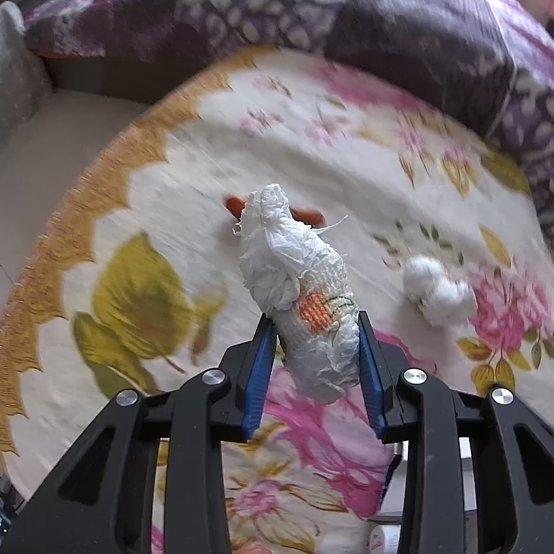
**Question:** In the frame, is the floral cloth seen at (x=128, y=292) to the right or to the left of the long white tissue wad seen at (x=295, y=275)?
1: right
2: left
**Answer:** 2

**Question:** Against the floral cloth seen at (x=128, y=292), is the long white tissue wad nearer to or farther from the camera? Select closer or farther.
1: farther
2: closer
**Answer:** 2

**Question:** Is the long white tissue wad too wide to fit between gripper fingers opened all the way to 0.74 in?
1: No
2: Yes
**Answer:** 2

